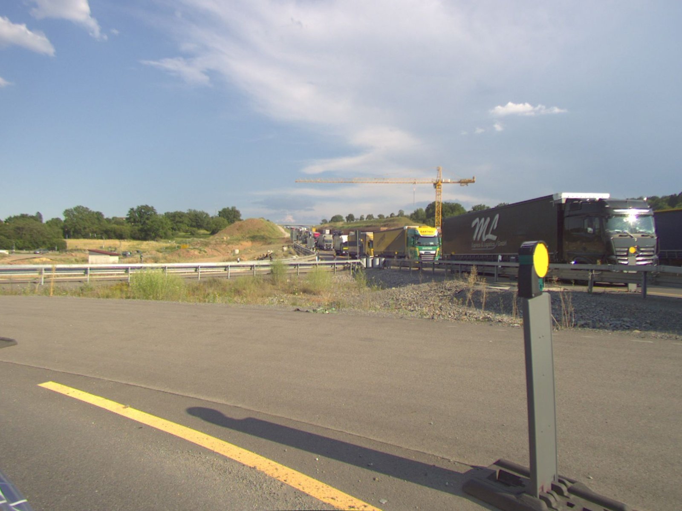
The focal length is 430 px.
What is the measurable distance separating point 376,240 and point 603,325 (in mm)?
45143

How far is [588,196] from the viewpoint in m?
20.3

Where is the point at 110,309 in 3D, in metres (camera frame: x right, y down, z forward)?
(-5.89, 1.34, 10.60)

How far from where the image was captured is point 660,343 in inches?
244

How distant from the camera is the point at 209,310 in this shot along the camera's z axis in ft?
34.1

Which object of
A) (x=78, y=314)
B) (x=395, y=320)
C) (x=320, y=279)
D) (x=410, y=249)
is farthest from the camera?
(x=410, y=249)

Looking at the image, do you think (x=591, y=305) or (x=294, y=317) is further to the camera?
(x=591, y=305)

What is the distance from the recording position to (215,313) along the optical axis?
971cm

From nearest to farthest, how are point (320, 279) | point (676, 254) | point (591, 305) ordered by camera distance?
1. point (591, 305)
2. point (320, 279)
3. point (676, 254)

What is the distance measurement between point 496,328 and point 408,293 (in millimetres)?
12208

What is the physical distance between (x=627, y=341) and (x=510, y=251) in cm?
1830

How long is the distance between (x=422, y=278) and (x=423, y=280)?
47.7 inches

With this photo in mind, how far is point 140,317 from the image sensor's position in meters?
9.20

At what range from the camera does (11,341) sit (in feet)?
22.2

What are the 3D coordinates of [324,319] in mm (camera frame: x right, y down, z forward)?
(-345, 1294, 8894)

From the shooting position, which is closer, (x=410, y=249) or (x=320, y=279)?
(x=320, y=279)

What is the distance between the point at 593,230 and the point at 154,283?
17.7 meters

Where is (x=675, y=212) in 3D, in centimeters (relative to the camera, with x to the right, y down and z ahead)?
(1948, -243, 2573)

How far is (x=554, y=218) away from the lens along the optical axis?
20448 millimetres

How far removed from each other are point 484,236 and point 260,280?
14301mm

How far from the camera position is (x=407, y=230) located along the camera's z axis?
4280 centimetres

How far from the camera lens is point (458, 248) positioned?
30.7 m
